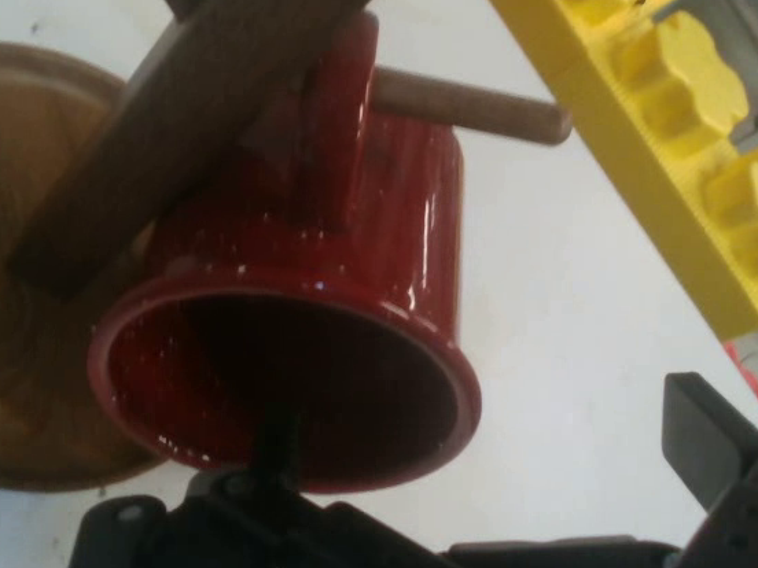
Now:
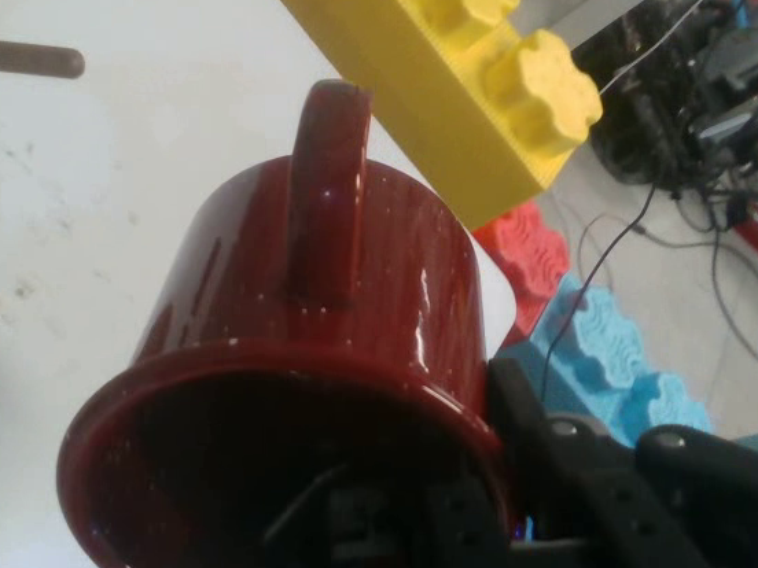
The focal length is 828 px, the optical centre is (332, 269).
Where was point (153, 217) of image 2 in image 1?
hidden
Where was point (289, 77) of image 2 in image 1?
[553, 164]
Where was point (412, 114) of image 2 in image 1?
hidden
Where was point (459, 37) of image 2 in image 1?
[680, 145]
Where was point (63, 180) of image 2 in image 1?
hidden
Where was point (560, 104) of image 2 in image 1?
out of view
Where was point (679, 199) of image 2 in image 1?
out of view
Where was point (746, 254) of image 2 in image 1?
out of view
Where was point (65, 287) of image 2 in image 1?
hidden
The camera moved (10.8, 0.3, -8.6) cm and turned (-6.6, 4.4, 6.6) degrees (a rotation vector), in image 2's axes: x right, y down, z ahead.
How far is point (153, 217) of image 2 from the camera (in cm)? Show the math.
Match in image 1: hidden, so can't triangulate
Estimated depth ≈ 46.0 cm
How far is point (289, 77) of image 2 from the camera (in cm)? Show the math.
Match in image 1: (553, 164)
Lens distortion: small
Corrected for the turn = (553, 164) rotated by (6.6, -4.4, -6.6) degrees = (471, 47)
Shift in x = 471 - 289 = 182 px
Pixels from centre = 471 - 332 = 139 px
Depth = (focal length · move right - pixels from centre · move ahead) / shift = (828 · 10.8 - 139 · (-8.6)) / 182 = (8942.4 - (-1195.4)) / 182 = 10137.8 / 182 = 55.7 cm
